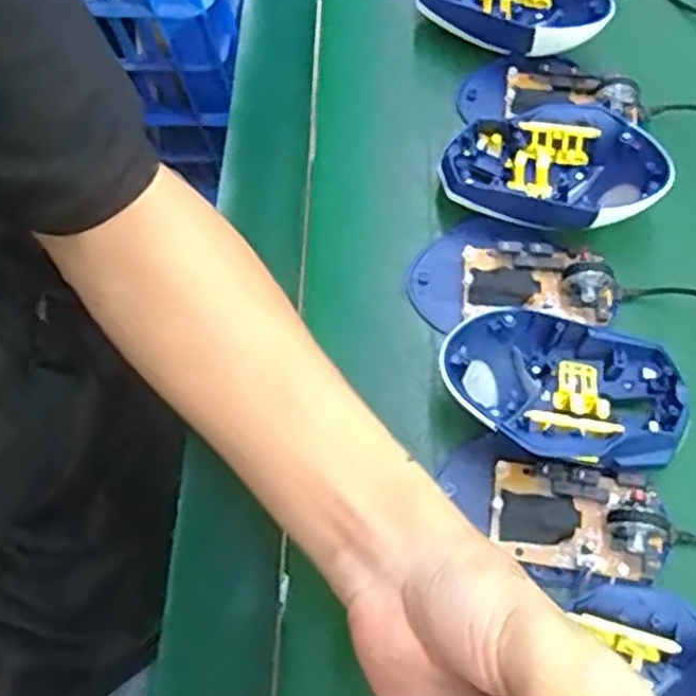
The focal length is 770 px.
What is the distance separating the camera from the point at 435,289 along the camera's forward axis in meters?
0.416

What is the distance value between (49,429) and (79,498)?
1.82 inches

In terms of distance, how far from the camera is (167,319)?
1.111ft

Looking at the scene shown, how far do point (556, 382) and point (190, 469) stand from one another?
18.3 centimetres

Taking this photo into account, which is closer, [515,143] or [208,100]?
[515,143]

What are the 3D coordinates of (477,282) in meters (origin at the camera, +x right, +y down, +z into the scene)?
(0.070, -0.036, 0.408)

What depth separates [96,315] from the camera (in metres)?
0.374

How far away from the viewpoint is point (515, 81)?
45.6 centimetres

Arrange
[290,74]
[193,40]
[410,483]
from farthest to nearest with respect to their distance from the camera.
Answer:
[193,40], [290,74], [410,483]

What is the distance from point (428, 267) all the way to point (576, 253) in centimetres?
8.2

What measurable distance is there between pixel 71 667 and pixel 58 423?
0.402 ft

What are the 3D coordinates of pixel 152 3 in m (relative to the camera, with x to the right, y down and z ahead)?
(-0.134, -0.236, 0.520)

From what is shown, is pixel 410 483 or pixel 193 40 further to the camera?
pixel 193 40

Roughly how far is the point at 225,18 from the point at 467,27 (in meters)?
0.222

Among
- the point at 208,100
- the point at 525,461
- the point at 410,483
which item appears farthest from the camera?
the point at 208,100

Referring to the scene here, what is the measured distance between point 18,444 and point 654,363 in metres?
0.321

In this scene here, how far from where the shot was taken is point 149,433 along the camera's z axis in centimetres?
46.1

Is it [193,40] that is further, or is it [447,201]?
[193,40]

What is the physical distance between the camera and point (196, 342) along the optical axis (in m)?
0.334

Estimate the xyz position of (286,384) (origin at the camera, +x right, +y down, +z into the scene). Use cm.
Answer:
(-2.5, 1.4, 32.0)

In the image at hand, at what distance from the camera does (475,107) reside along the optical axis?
1.507ft

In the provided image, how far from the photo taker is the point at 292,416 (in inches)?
12.38

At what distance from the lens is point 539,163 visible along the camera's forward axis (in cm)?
42.3
